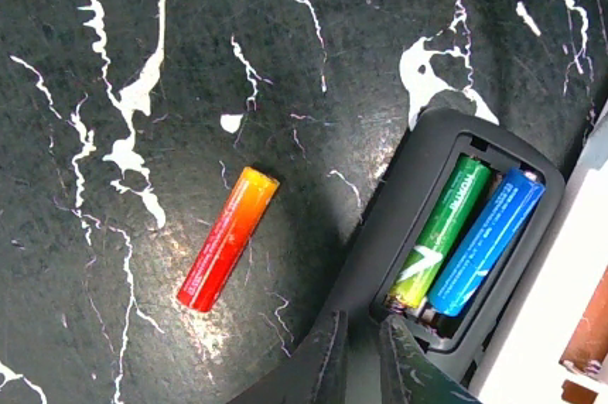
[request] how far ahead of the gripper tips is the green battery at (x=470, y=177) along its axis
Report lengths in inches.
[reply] Approx. 1 inch
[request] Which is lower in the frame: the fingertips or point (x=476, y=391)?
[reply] Point (x=476, y=391)
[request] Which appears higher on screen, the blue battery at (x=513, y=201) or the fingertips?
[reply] The blue battery at (x=513, y=201)
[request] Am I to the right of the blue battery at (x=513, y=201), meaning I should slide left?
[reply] No
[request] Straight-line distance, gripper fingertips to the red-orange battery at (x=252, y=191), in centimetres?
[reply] Approx. 5 centimetres
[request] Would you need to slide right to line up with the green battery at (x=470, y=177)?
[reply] Yes
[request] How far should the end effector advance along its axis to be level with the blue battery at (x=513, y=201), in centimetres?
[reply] Approx. 2 centimetres
